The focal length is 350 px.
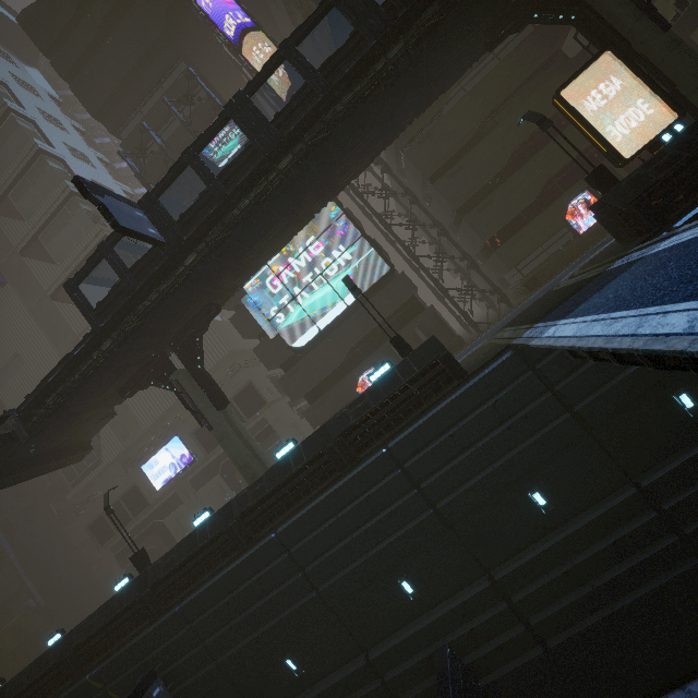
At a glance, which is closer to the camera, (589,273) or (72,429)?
(589,273)

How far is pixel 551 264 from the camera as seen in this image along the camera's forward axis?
21.7 m

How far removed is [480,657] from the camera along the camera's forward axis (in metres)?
12.8

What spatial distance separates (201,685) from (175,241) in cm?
1963

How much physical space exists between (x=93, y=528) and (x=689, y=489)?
151 feet

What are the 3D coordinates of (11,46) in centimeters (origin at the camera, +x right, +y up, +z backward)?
(-4510, 4043, -4662)

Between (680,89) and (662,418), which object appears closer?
(662,418)

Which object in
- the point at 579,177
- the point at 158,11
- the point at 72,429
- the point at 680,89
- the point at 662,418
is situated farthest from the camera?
the point at 158,11

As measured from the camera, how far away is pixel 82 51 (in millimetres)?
28500

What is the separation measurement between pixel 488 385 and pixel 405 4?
568 inches

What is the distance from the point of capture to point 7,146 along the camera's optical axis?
121ft

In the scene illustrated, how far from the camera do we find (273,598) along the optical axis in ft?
47.5

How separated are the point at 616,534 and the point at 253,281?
943 inches

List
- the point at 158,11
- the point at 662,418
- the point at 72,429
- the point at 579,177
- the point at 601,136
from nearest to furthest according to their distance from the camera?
1. the point at 662,418
2. the point at 601,136
3. the point at 72,429
4. the point at 579,177
5. the point at 158,11

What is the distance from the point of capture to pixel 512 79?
862 inches

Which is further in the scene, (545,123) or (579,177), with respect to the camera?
(579,177)

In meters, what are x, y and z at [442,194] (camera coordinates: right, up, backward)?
(6.13, 10.15, -22.95)

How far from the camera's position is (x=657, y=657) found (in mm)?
11828

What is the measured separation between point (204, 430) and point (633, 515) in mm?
30815

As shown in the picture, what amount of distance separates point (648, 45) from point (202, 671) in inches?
1274

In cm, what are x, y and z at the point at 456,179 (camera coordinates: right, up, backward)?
(700, 1106, -2275)

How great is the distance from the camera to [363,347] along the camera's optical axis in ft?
84.2

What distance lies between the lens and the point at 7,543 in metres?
37.1
